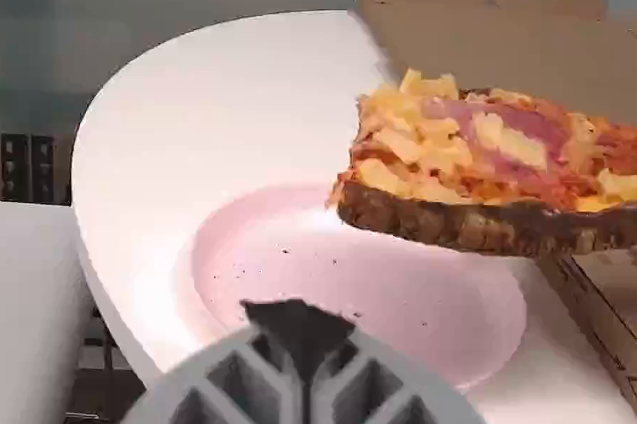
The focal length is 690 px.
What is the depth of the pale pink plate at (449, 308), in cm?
38.6
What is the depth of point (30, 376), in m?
0.662
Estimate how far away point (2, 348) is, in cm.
68.7
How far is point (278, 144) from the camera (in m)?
0.547
